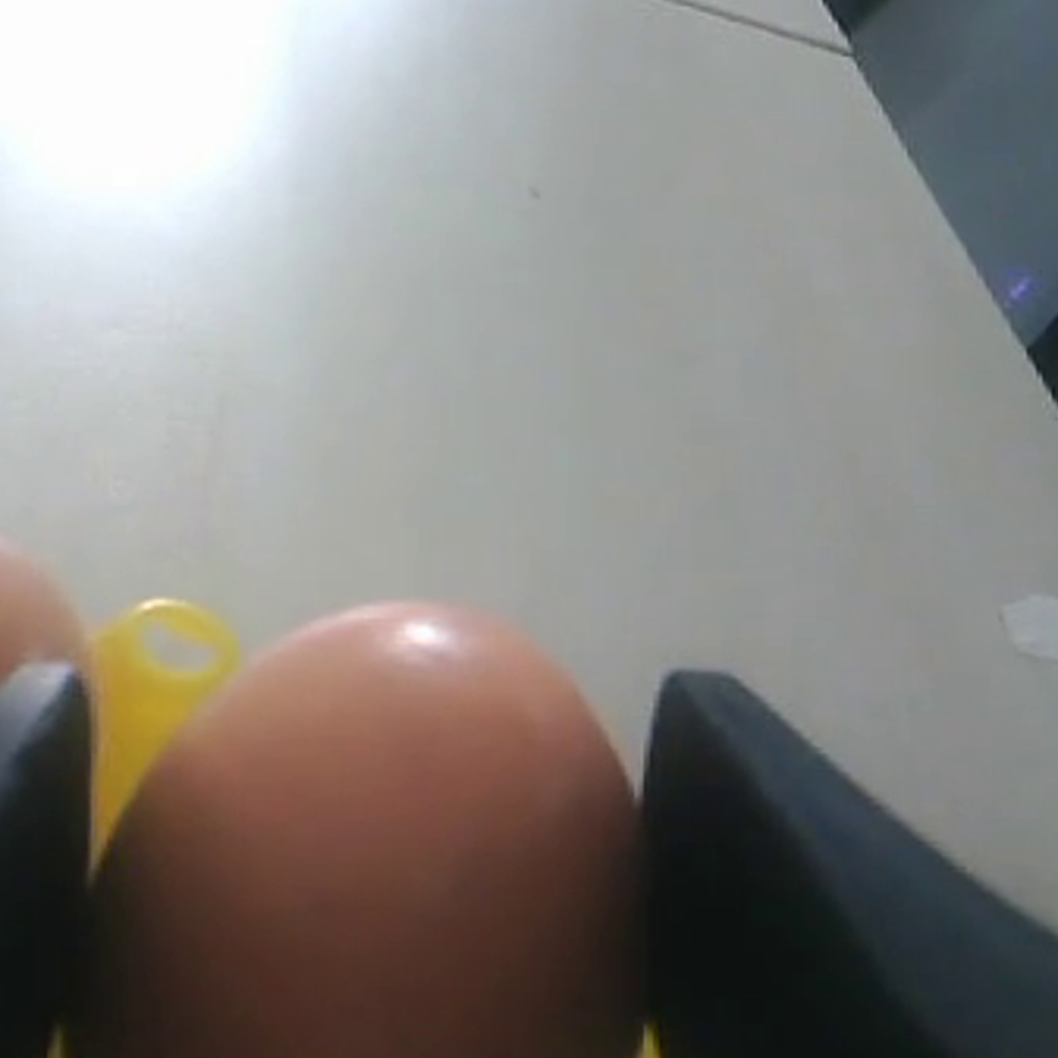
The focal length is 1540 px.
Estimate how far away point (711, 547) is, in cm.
33.4
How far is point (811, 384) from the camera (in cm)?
40.2
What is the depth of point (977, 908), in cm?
8.4
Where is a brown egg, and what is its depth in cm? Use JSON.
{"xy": [359, 1015], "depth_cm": 9.7}
